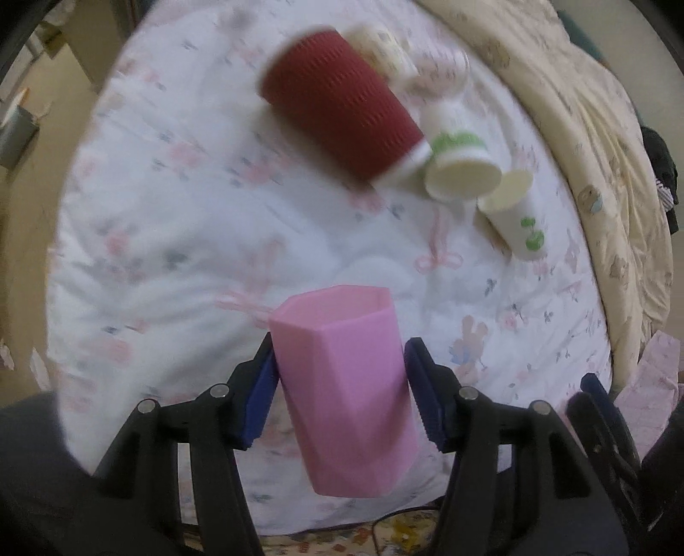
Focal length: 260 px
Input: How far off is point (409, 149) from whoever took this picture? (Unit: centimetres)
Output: 16.7 centimetres or so.
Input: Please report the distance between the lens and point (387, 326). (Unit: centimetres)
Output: 9.9 centimetres from the camera.
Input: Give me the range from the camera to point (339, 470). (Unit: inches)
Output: Maybe 3.6 inches.
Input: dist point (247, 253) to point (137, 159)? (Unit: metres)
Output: About 0.131 metres.
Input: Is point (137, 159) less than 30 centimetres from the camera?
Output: Yes.
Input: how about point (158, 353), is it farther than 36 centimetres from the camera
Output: No.
